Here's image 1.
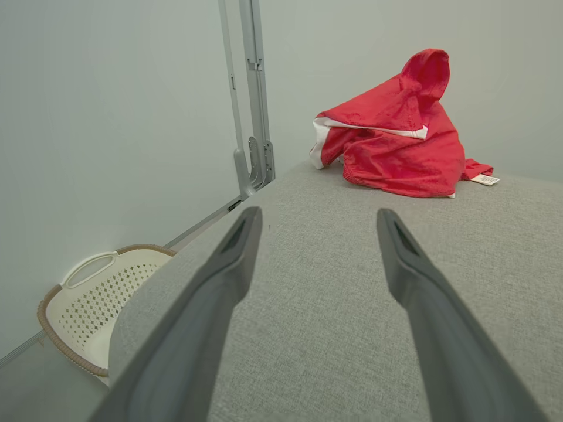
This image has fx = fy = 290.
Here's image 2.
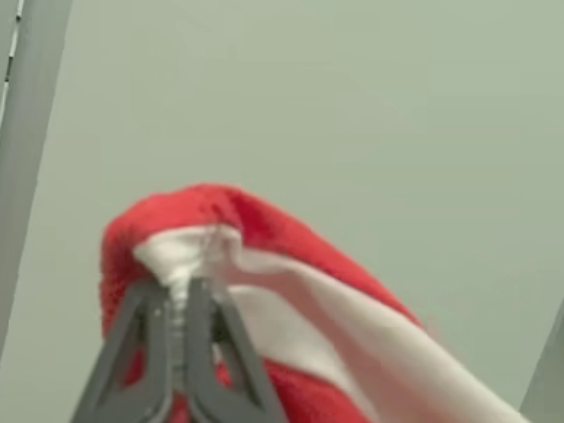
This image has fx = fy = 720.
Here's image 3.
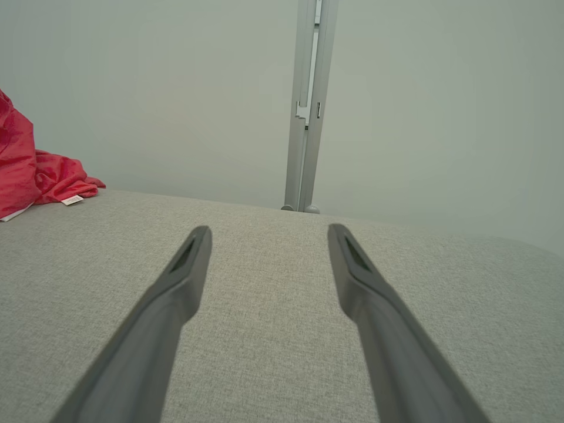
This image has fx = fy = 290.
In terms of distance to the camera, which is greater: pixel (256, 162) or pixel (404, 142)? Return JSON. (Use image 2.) {"estimate": "pixel (404, 142)"}
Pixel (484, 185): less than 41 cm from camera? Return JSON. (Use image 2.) {"estimate": false}
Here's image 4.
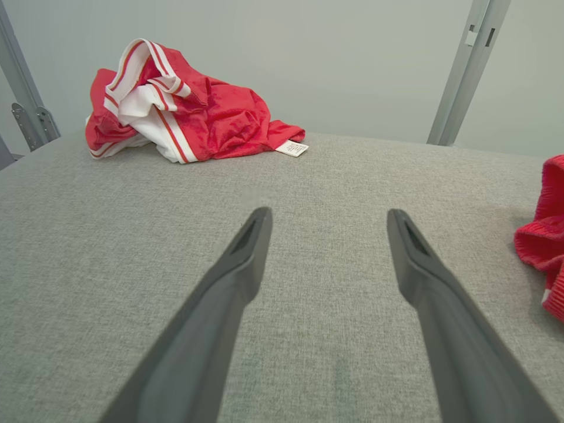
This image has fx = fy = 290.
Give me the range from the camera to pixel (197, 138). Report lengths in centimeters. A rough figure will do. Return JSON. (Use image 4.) {"estimate_cm": 31}
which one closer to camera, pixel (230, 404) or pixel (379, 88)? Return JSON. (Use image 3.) {"estimate": "pixel (230, 404)"}
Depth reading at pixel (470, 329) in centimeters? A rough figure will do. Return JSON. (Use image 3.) {"estimate_cm": 28}
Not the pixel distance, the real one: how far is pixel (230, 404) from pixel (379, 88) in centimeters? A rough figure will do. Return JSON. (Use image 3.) {"estimate_cm": 65}
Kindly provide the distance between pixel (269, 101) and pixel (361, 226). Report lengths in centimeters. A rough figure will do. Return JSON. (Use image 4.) {"estimate_cm": 52}
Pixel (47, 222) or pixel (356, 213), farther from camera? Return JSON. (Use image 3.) {"estimate": "pixel (356, 213)"}
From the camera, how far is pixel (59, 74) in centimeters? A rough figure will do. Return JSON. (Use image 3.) {"estimate_cm": 72}
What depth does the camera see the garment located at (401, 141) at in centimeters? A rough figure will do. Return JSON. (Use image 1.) {"estimate_cm": 37}
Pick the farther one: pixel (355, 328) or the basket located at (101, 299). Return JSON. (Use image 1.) {"estimate": "basket located at (101, 299)"}
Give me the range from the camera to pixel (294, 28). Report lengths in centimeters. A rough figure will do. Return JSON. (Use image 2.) {"estimate_cm": 73}
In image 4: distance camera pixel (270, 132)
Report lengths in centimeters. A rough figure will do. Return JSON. {"estimate_cm": 36}
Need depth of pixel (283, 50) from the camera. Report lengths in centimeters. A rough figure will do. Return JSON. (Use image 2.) {"estimate_cm": 73}
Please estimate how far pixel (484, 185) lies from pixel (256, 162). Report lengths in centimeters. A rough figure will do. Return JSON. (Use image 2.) {"estimate_cm": 39}
